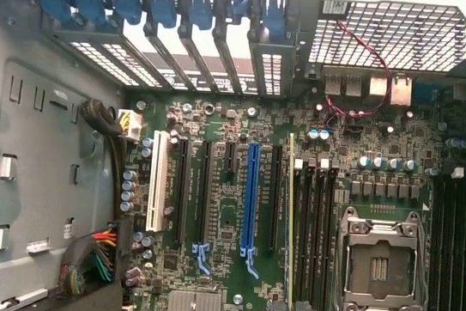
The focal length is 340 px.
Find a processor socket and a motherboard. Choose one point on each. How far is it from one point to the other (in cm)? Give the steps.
Processor socket: at (380, 265), depth ≈ 29.3 cm
Motherboard: at (262, 203), depth ≈ 29.9 cm
Offset across the image ≈ 11.7 cm
Depth offset = 29.9 - 29.3 = 0.6 cm
Total distance = √(offset across the image² + depth offset²) = √(11.7² + 0.6²) = 11.7 cm
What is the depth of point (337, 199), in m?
0.299
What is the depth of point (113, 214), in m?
0.303
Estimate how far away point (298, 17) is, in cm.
19.0
